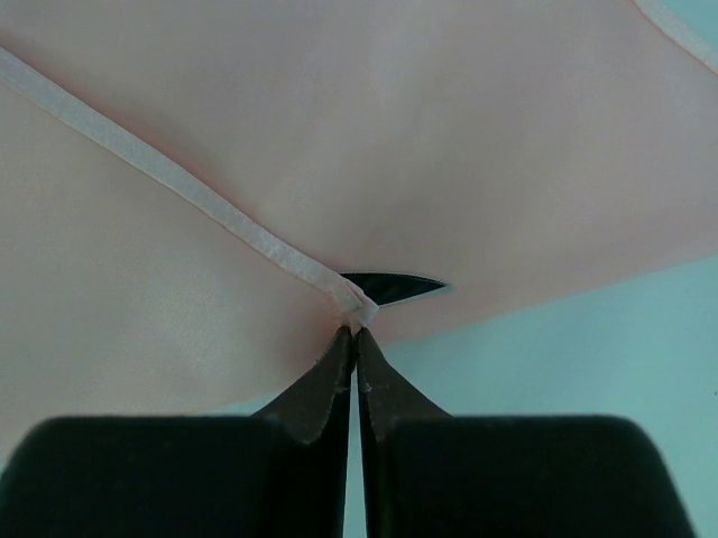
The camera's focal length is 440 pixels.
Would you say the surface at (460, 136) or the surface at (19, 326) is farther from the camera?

surface at (460, 136)

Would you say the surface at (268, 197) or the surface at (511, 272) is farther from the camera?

surface at (511, 272)

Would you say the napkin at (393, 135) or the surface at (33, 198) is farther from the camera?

napkin at (393, 135)

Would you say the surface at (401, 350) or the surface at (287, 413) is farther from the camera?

surface at (401, 350)

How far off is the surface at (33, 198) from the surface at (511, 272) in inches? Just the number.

6.6

